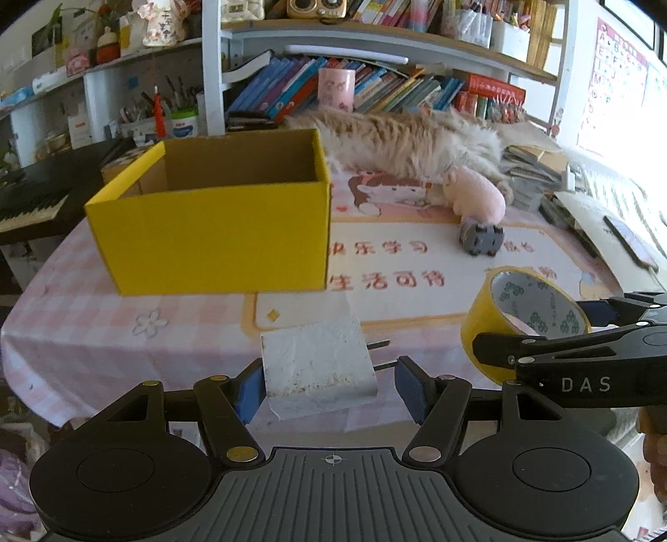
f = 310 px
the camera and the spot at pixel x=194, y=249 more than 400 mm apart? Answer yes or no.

no

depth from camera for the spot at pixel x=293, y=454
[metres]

From the viewpoint of this photo, the spot at pixel x=293, y=454 is 0.060 m away.

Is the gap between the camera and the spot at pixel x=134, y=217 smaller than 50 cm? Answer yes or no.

yes

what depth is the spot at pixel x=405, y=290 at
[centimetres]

The spot at pixel x=405, y=290 appears at a camera distance of 32.4 cm.

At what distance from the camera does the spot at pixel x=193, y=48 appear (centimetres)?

The spot at pixel x=193, y=48 has a depth from the camera of 65.6 cm.

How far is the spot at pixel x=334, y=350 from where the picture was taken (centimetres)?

Along the camera's viewing axis, the spot at pixel x=334, y=350 is 13.5 cm out.

